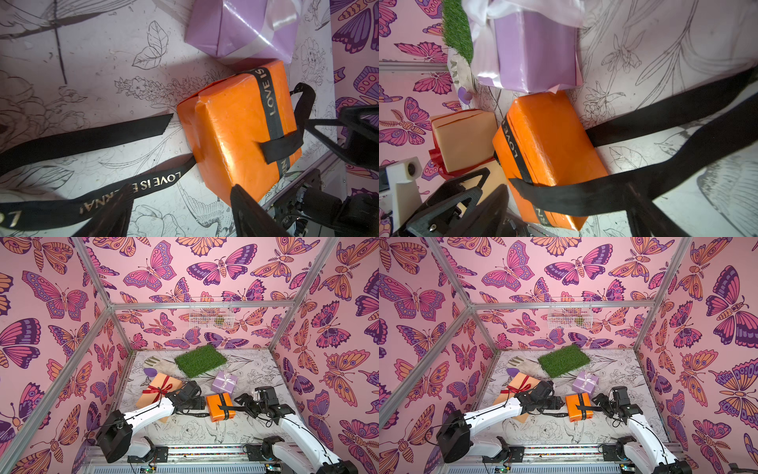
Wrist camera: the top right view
Relative to the fingertips, is the lilac box at column 535, row 51 or the peach box at column 465, row 141 nearer?
[A] the lilac box
[B] the peach box
[A] the lilac box
